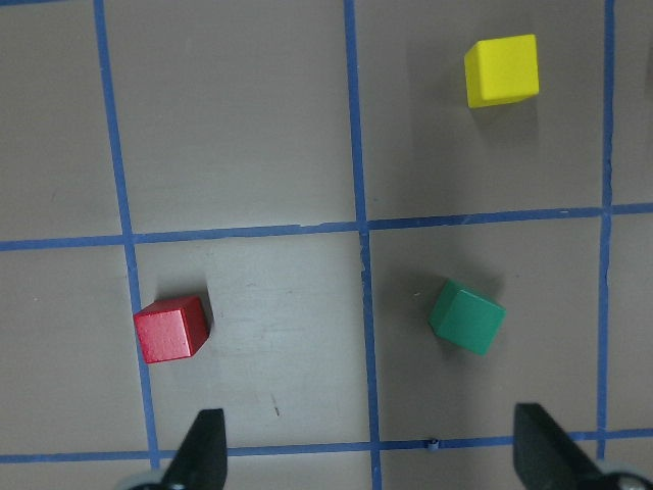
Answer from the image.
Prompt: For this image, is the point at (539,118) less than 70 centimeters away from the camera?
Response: yes

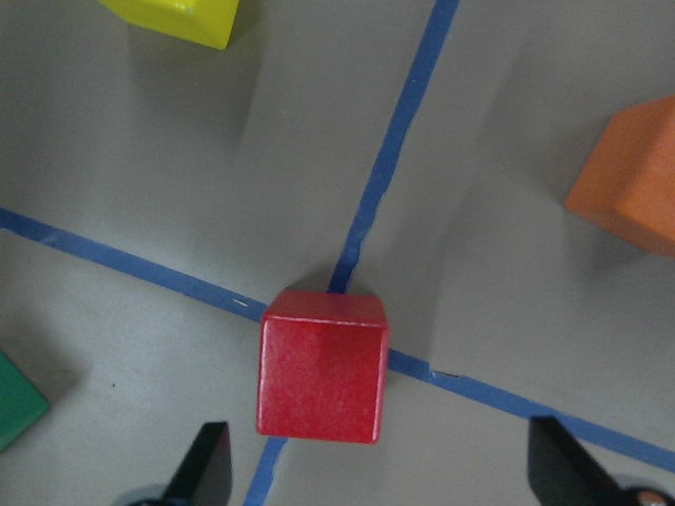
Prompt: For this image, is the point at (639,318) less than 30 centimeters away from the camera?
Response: yes

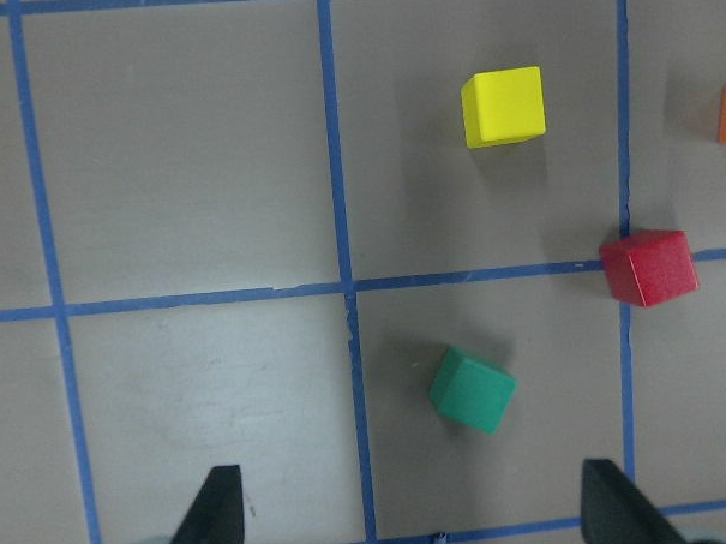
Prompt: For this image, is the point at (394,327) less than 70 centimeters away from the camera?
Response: yes

